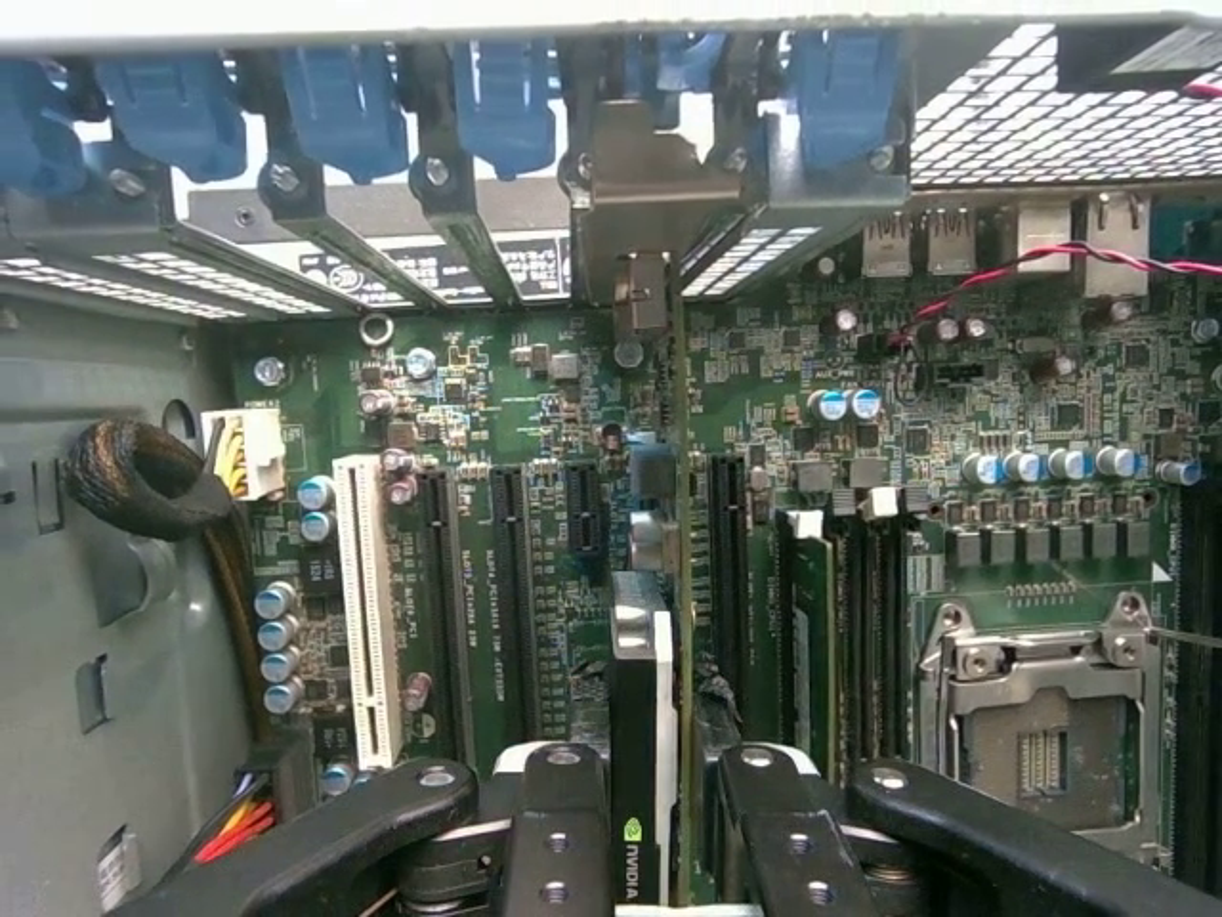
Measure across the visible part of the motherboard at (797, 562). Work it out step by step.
Physical size ≈ 27.4 cm
Opposite edges: (256, 567), (1178, 560)
Size in pixels = √((1178 − 256)² + (567 − 560)²) = 922 px
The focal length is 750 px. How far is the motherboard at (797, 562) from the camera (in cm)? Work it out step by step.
Depth = focal length × physical size / size in pixels = 750 × 27.4 / 922 = 22.3 cm
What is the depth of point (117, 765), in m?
0.161
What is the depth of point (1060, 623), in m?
0.226
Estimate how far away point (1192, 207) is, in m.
0.210
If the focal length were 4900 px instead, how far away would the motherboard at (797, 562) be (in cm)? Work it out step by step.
Depth = focal length × physical size / size in pixels = 4900 × 27.4 / 922 = 145.6 cm
